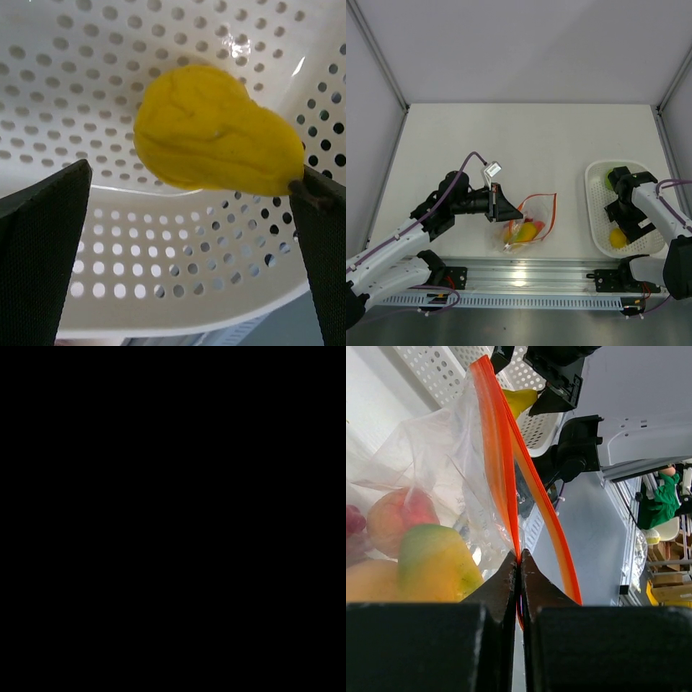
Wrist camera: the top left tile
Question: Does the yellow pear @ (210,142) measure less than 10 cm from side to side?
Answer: Yes

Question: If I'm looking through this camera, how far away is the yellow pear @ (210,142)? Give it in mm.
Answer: 134

